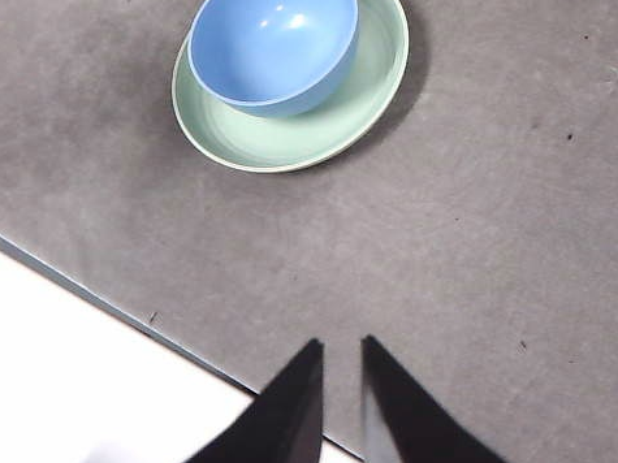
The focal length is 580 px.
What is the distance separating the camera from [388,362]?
0.108m

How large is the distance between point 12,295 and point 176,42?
0.848ft

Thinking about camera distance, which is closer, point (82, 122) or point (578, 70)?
point (578, 70)

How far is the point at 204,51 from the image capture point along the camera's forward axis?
0.461 m

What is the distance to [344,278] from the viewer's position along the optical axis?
41.2cm

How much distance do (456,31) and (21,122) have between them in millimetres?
401

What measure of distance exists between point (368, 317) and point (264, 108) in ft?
0.546

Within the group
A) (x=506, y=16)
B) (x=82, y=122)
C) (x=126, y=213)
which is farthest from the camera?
(x=82, y=122)

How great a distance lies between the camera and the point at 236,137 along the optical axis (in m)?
0.478

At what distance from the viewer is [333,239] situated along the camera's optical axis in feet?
1.392

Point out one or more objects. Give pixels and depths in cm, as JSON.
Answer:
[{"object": "bowl", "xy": [275, 30], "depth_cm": 48.7}]

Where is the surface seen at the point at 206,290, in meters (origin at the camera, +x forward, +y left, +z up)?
(0.444, 0.076, -0.044)

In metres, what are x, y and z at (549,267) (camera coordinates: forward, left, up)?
(0.372, -0.155, -0.023)

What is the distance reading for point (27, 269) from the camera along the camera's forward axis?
49.7cm

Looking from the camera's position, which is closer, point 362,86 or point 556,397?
point 556,397

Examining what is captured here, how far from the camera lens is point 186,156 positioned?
492 mm

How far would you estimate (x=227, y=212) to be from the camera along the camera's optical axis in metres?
0.462

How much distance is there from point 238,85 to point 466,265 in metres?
0.231
